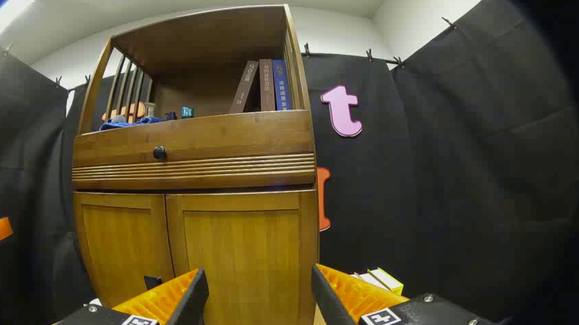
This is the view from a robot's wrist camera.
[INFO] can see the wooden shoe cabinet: Yep
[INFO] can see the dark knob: Yep
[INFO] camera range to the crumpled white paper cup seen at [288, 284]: No crumpled white paper cup visible
